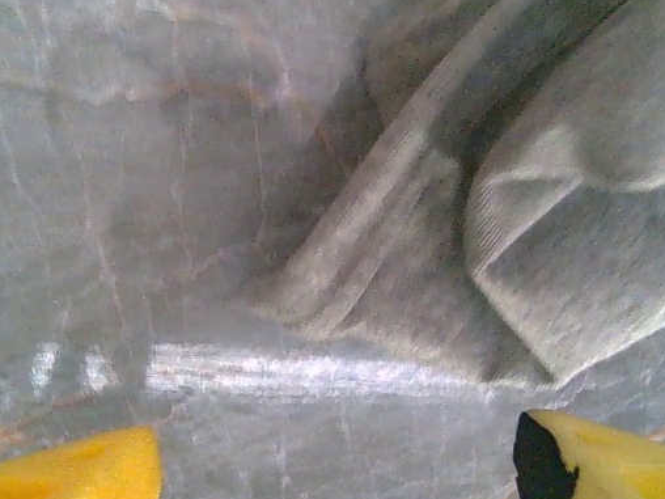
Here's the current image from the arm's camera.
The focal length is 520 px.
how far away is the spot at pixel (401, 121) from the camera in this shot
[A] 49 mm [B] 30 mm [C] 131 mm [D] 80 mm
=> [C] 131 mm
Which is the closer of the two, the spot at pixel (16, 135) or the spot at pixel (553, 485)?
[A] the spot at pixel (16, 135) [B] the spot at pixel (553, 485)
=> [B] the spot at pixel (553, 485)
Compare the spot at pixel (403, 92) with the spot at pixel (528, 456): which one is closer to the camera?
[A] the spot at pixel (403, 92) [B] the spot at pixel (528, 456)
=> [B] the spot at pixel (528, 456)
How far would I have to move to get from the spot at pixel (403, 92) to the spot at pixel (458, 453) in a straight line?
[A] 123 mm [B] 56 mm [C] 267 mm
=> [A] 123 mm
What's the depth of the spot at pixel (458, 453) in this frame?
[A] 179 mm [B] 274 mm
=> [A] 179 mm
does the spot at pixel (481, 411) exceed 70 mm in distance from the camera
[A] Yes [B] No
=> [A] Yes
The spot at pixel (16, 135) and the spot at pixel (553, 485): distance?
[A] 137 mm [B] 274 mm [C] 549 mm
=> [A] 137 mm
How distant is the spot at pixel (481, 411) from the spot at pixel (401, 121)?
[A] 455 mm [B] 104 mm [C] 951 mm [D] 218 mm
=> [B] 104 mm
